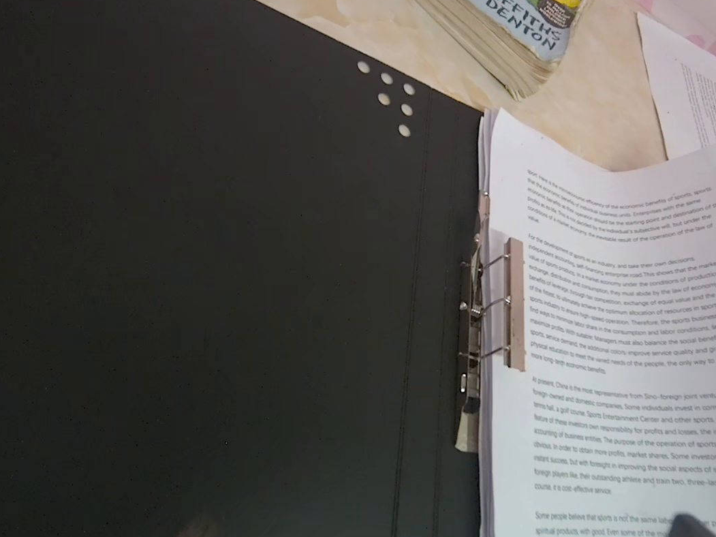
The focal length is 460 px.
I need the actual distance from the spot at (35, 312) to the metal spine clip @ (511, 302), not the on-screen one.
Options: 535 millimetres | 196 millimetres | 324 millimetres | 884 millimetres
196 millimetres

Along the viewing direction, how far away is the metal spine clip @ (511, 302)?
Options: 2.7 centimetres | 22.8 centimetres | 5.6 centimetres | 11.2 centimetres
22.8 centimetres

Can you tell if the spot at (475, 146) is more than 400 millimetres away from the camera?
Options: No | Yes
No

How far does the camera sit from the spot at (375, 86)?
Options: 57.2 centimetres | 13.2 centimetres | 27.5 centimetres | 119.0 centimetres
27.5 centimetres

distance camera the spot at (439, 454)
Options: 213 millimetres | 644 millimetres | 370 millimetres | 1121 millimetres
213 millimetres

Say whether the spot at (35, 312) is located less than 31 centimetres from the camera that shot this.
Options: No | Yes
Yes

